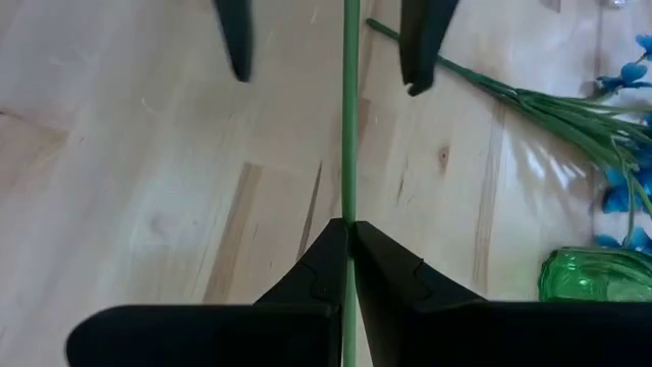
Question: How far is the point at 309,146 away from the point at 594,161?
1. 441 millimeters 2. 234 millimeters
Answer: 2. 234 millimeters

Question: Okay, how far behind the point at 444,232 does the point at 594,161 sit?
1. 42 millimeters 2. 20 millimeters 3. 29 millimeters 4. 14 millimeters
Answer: 1. 42 millimeters

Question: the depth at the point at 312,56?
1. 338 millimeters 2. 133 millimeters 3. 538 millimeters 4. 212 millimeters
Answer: 4. 212 millimeters

